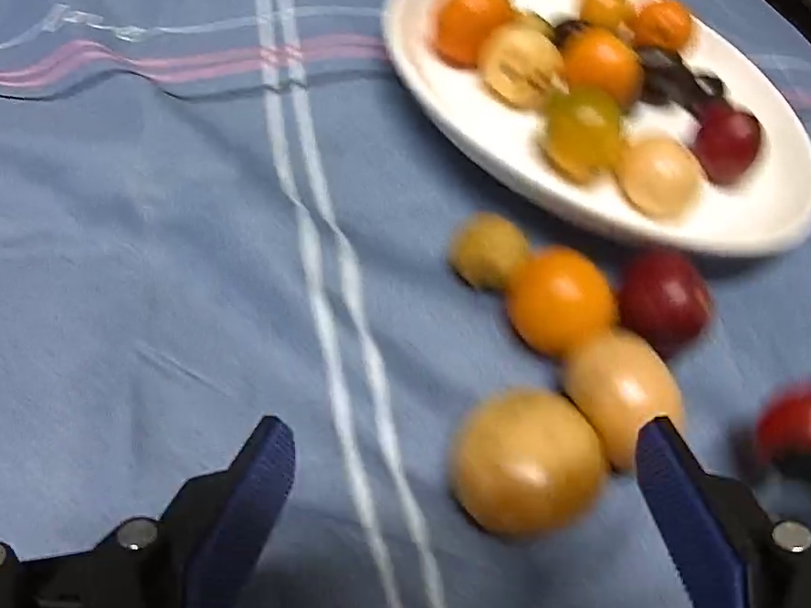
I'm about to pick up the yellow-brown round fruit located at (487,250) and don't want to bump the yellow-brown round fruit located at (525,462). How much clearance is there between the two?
Roughly 1.9 in
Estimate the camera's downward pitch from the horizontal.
Roughly 57 deg
